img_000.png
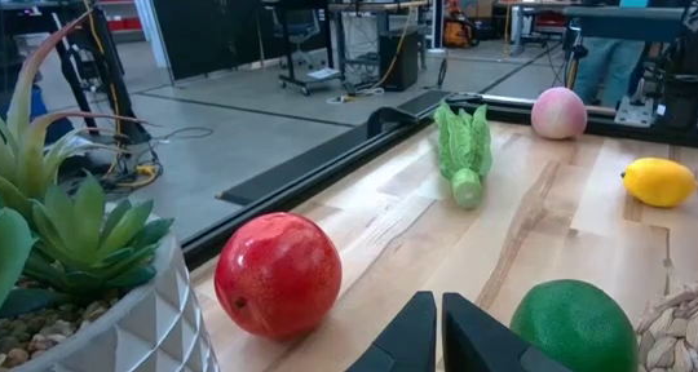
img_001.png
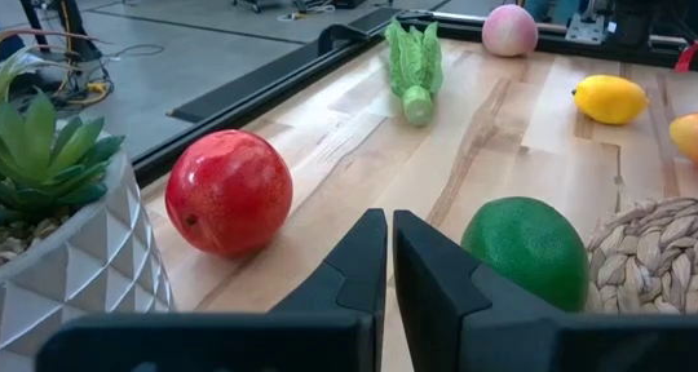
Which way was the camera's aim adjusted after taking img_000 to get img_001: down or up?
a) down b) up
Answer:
a
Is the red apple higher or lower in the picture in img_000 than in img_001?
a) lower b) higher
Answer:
a
